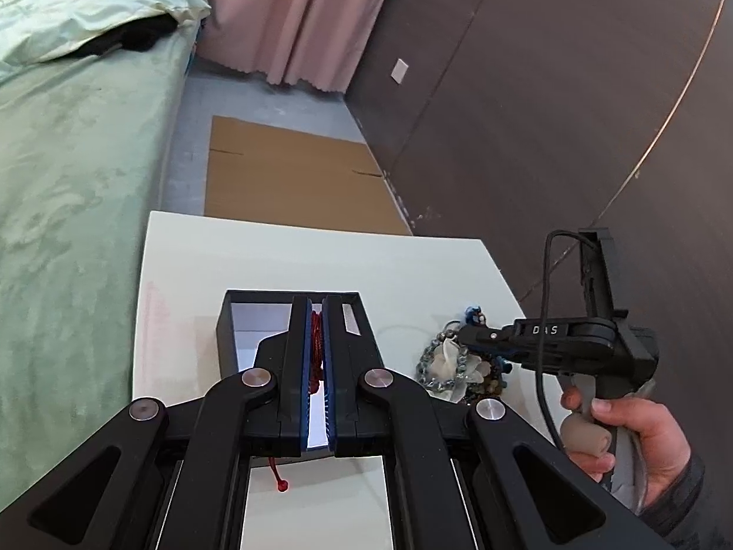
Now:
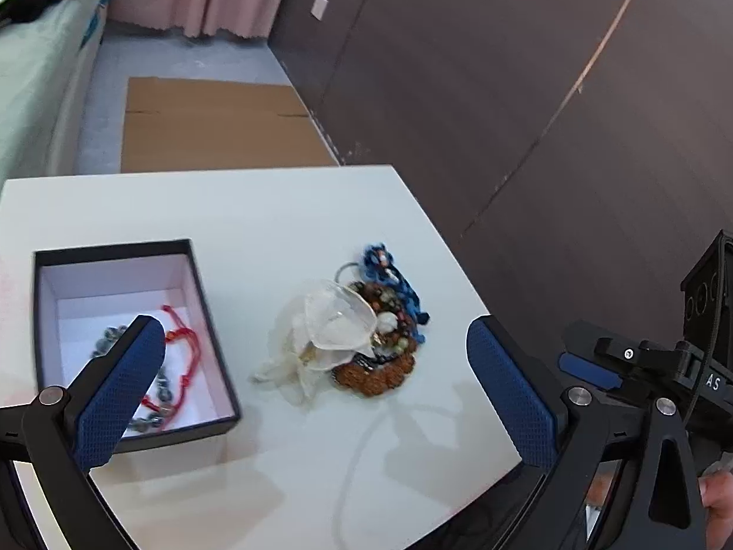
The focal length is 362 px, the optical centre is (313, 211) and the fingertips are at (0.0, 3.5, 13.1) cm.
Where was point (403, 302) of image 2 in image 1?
[494, 354]
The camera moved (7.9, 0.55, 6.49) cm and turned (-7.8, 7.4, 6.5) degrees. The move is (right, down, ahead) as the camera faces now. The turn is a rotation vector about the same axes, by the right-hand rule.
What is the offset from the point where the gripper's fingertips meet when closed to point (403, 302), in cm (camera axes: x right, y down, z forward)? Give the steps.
In image 1: (494, 354)
Lens distortion: too large to triangulate
Depth ≈ 28.5 cm
Right of the camera ≈ 7.4 cm
Down from the camera ≈ 7.4 cm
Offset = (right, down, depth) − fingertips = (7.4, 7.4, 28.5) − (0.0, 3.5, 13.1) = (7.4, 3.9, 15.4) cm
Would the fingertips close on that exact spot? no
